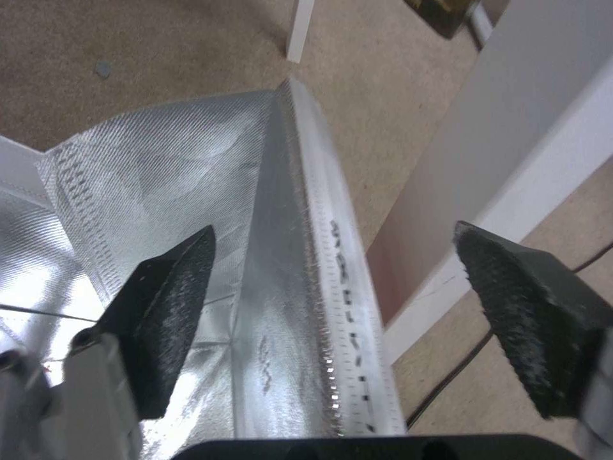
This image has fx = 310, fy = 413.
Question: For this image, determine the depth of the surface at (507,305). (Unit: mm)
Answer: 97 millimetres.

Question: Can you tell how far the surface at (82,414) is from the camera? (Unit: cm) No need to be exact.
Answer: 6 centimetres, roughly.

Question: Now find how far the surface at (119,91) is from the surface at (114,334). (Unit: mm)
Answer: It's about 521 millimetres.

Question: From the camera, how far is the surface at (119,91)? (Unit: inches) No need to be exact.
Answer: Estimated at 19 inches.

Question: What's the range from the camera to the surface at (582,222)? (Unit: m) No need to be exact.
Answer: It's roughly 0.62 metres from the lens.

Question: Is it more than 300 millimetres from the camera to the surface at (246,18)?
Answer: yep

